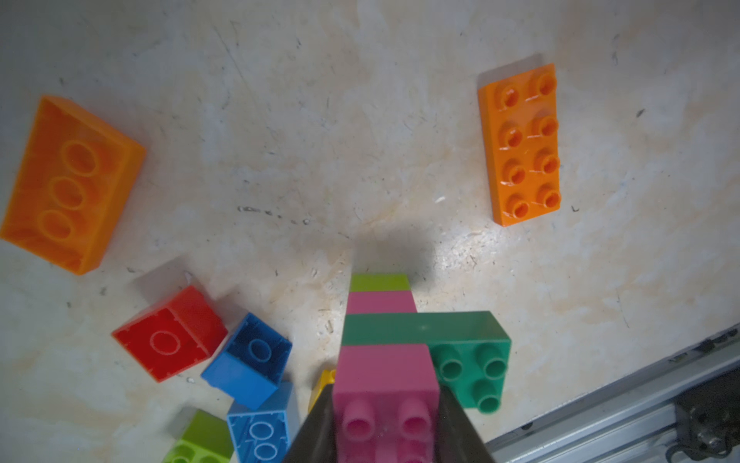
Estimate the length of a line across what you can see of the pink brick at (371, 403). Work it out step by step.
Real size ≈ 3.0 cm
Edges: (333, 403), (438, 403)
Size in pixels = 438 - 333 = 105 px
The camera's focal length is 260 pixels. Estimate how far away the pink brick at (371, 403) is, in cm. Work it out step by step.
Distance from the camera = focal length × real size / size in pixels = 260 × 3.0 / 105 = 7.4 cm
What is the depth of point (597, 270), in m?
0.154
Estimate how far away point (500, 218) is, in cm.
12.9
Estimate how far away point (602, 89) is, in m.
0.121
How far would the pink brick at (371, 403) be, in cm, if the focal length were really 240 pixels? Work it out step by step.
Distance from the camera = focal length × real size / size in pixels = 240 × 3.0 / 105 = 6.9 cm
